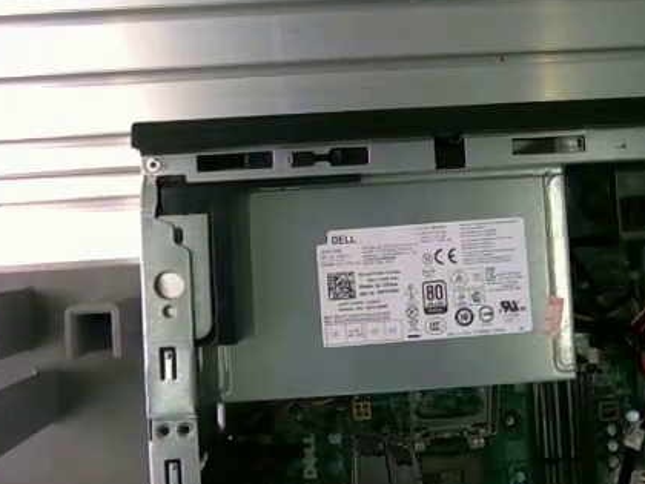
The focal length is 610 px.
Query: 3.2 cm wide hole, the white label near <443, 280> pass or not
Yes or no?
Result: no
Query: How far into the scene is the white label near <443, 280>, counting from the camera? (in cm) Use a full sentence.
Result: The camera depth at the white label near <443, 280> is 22.3 cm.
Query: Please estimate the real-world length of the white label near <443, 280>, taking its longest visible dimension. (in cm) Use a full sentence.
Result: From one end to the other, the white label near <443, 280> is roughly 7.7 cm.
